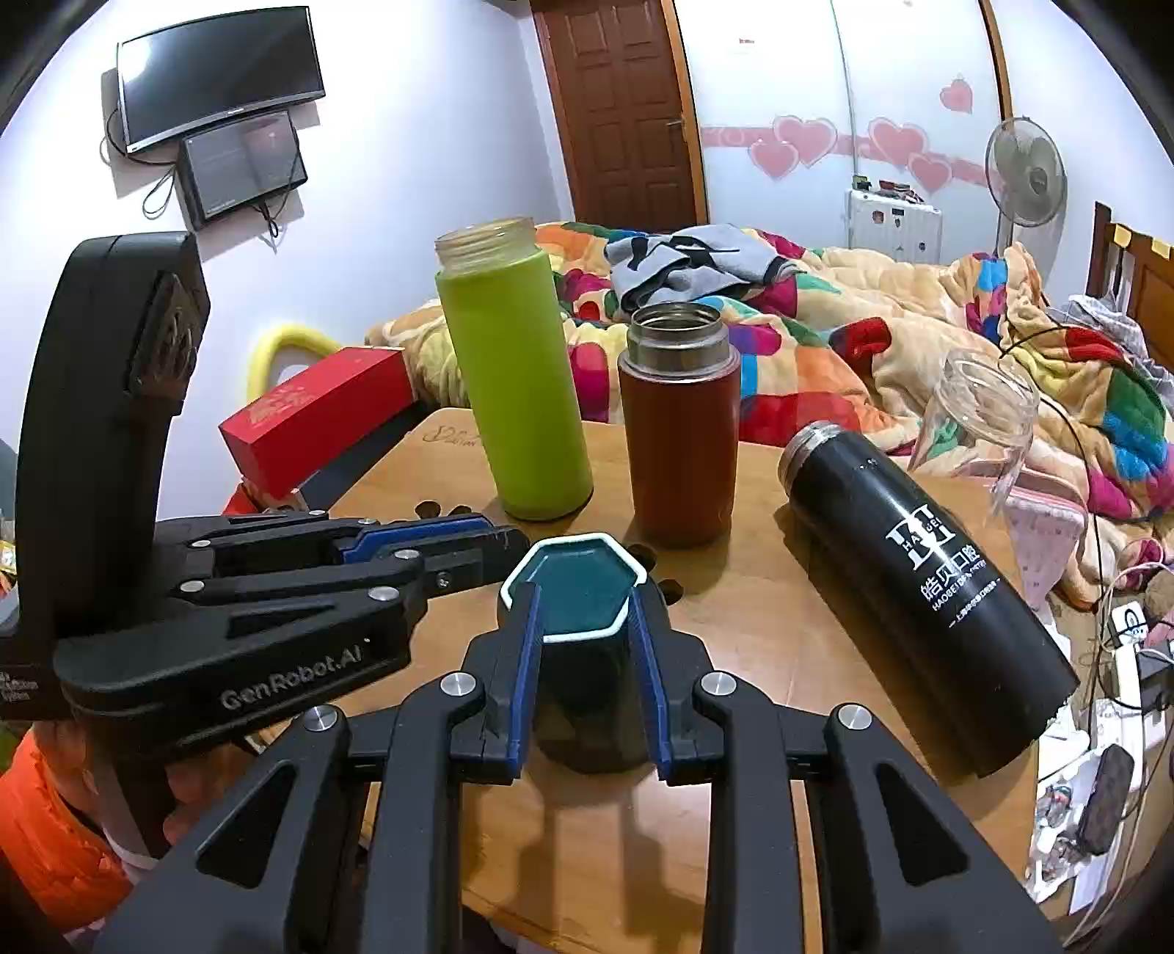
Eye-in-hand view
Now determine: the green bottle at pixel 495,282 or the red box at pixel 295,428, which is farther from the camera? red box
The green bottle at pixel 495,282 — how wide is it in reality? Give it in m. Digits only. 0.058
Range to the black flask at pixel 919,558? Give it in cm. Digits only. 15.5
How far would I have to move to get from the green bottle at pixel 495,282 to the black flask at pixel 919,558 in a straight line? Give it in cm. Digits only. 23.3
